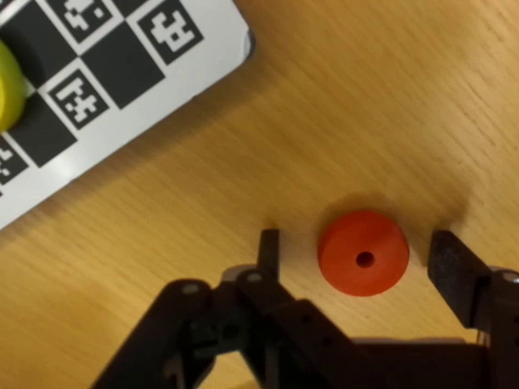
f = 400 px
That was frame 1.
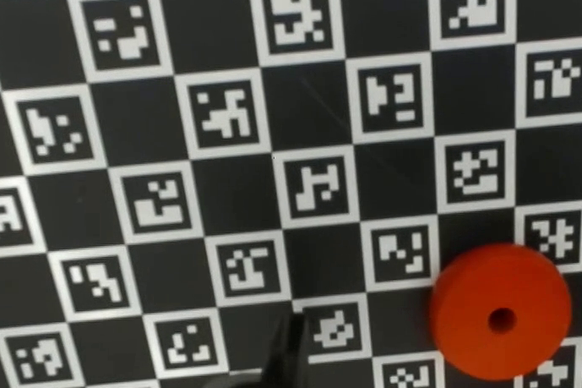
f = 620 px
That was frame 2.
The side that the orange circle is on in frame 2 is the right.
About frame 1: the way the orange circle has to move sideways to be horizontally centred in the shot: left.
